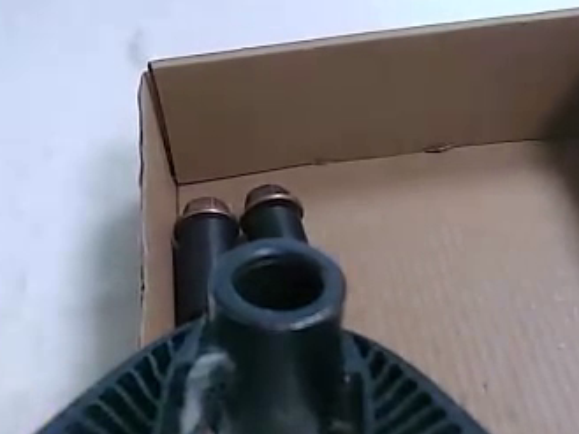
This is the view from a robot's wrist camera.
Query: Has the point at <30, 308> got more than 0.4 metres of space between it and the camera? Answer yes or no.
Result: No.
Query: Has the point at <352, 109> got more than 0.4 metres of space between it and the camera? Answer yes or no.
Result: No.
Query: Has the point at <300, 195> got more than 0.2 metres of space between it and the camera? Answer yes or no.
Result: Yes.
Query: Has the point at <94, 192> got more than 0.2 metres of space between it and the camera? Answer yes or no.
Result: Yes.
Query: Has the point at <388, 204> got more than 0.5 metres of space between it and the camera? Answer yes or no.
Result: No.
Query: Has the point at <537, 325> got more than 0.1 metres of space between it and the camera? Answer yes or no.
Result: Yes.
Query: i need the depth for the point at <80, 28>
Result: Approx. 0.382 metres.
